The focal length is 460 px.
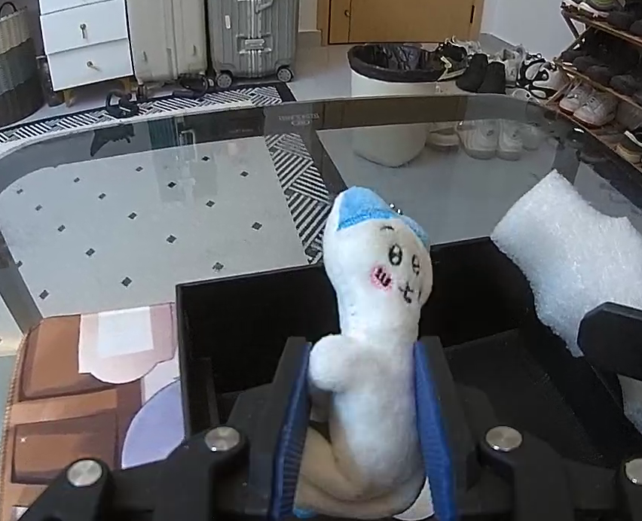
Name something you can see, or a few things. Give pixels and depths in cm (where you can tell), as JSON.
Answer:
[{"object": "blue cap", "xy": [360, 206], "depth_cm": 12.9}, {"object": "glass tabletop", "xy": [105, 228]}, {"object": "open black square box", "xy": [248, 326], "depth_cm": 18.1}]

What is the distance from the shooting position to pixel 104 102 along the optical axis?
5.247 feet

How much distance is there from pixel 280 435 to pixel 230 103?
164.9 cm

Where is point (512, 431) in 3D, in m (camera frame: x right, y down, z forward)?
(0.035, 0.033, 0.078)

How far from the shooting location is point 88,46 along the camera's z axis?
1.457 meters

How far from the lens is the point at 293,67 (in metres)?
1.768

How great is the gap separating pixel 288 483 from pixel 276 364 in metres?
0.118

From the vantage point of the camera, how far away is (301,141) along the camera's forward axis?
1.434 feet

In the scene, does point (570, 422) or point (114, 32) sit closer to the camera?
point (570, 422)

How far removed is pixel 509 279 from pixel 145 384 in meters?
0.185

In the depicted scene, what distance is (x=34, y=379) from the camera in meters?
0.210

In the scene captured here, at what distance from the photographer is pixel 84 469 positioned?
0.071 meters

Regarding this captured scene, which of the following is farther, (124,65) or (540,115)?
(124,65)

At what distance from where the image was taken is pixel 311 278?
0.576 feet

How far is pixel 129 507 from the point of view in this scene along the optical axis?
6.8 centimetres

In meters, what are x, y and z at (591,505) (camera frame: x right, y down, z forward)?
(0.045, 0.043, 0.061)

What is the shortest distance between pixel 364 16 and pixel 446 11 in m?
0.478

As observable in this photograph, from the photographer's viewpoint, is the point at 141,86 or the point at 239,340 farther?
the point at 141,86
